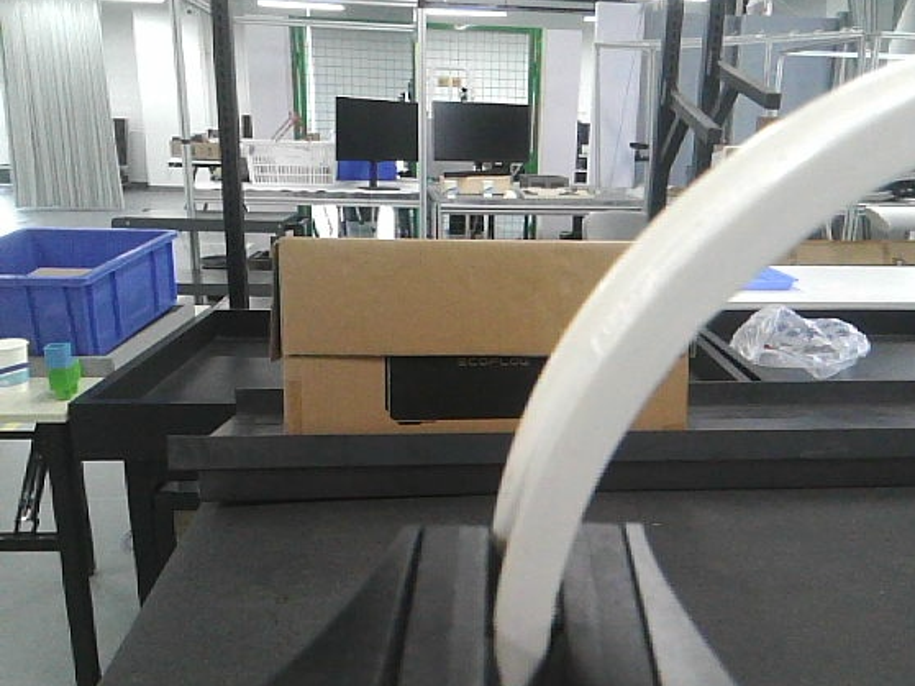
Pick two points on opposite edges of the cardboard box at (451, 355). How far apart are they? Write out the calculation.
Real size: about 20.8 cm
Edge pixels: (451, 242), (451, 430)
Apparent size = 430 - 242 = 188 px
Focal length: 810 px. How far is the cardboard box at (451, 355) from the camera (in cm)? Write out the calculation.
Depth = focal length * real size / apparent size = 810 * 20.8 / 188 = 89.6 cm
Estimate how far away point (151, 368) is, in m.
1.374
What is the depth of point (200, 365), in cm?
146.7
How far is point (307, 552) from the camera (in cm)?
79.0
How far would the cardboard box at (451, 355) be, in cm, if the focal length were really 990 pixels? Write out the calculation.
Depth = focal length * real size / apparent size = 990 * 20.8 / 188 = 109.5 cm
